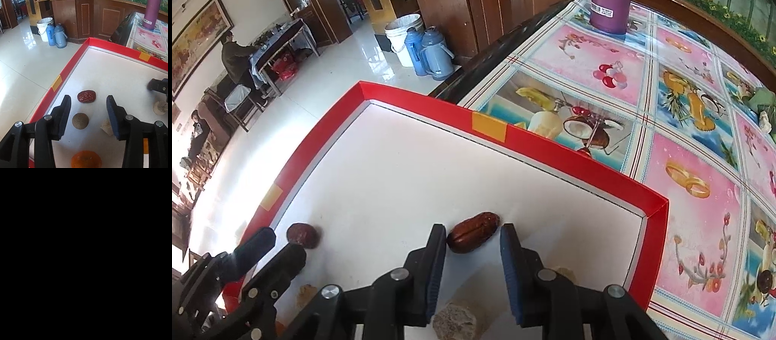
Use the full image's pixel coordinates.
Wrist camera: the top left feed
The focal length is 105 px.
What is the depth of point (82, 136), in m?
0.121
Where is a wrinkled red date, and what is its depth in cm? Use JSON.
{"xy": [86, 96], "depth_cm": 15.0}
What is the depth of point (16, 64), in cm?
132.8
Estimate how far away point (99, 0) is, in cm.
113.0
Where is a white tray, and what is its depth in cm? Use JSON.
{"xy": [117, 71], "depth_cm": 20.1}
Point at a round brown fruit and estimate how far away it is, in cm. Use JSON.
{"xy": [80, 120], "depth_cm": 12.0}
